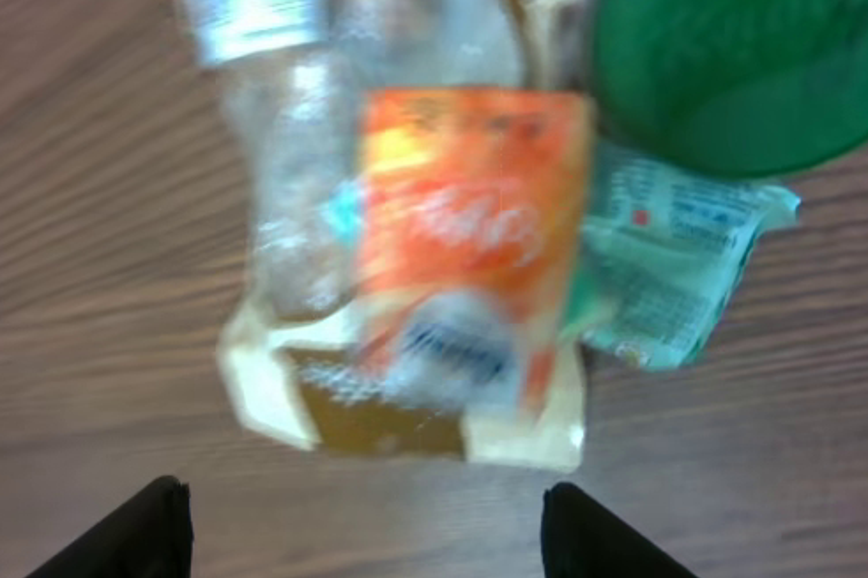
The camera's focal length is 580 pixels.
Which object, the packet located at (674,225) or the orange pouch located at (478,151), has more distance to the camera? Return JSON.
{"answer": "packet"}

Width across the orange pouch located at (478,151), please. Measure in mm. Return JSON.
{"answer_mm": 51}

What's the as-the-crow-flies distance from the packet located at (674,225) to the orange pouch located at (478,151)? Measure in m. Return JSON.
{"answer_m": 0.082}

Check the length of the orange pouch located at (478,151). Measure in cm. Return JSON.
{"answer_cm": 8.3}

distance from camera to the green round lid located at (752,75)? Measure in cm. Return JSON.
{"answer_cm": 11.6}

